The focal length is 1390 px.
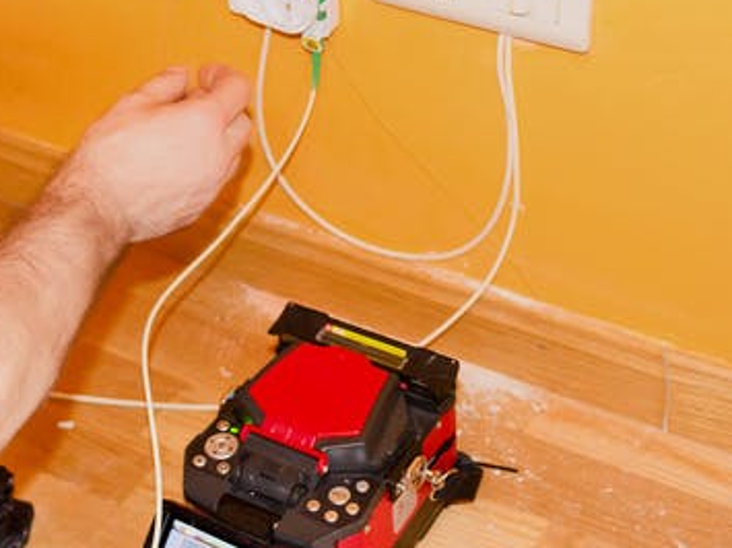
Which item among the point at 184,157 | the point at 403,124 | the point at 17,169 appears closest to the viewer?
the point at 184,157

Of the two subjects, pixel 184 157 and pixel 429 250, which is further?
pixel 429 250

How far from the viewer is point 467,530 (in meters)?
0.95

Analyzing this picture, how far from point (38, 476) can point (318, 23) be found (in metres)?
0.38

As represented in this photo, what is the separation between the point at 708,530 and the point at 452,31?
1.24ft

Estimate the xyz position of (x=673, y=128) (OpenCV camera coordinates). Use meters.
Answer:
(0.20, -0.09, 0.89)

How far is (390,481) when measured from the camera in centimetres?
85

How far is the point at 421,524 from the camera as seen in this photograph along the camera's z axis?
0.93m

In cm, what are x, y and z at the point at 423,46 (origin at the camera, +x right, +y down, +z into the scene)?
(4, -16, 96)

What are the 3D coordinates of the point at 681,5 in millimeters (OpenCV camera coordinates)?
(190, -163, 838)

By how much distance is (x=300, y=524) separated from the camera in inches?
32.6

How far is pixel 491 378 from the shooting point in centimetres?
105

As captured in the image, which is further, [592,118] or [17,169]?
[17,169]

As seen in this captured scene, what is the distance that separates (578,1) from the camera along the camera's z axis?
865 mm

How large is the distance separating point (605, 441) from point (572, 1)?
0.33 m

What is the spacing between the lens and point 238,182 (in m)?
1.12

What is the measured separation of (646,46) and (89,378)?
1.61ft

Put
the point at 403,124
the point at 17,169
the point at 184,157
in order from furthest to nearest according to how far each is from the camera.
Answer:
the point at 17,169
the point at 403,124
the point at 184,157

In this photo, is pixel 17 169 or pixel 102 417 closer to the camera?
pixel 102 417

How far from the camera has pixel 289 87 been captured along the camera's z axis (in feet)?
3.42

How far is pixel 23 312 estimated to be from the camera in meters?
0.72

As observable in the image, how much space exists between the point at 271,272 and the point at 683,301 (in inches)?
13.6

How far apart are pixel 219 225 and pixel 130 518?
0.28 m
